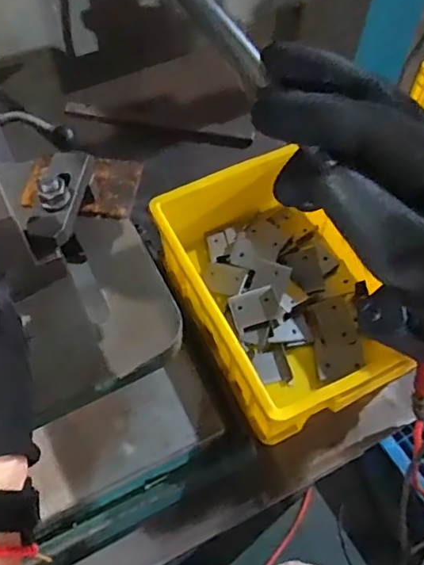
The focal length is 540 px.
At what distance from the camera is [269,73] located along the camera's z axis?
226 millimetres

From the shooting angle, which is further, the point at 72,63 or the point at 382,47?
the point at 72,63

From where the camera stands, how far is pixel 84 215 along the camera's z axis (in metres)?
0.500

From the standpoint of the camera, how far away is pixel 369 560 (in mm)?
1278

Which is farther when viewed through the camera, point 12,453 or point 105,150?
point 105,150

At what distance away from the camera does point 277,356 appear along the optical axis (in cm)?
72.7

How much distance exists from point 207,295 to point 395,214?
46.1cm

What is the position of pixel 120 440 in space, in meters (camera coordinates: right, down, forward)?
(-0.103, 0.176, 0.622)

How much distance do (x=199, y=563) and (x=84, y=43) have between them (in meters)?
1.303

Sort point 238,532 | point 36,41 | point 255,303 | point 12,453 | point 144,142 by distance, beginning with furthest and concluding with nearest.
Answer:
point 238,532
point 36,41
point 144,142
point 255,303
point 12,453

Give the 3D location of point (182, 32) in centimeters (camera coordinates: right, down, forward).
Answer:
(-7.7, -66.2, 137.3)

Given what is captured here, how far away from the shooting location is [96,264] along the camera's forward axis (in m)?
0.481

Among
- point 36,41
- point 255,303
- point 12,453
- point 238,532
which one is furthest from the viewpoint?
point 238,532

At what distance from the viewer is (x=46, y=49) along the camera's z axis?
4.056ft

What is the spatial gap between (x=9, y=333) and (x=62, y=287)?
11.5cm

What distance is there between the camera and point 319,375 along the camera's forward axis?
28.26 inches

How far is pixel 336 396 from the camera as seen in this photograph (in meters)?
0.605

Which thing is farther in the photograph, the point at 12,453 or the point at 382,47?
the point at 382,47

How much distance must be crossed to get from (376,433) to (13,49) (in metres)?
1.111

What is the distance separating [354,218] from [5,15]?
1.221 meters

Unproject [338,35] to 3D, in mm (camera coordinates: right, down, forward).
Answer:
(286, -557, 1174)

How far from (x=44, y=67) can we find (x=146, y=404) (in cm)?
96.4

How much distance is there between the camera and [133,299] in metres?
0.471
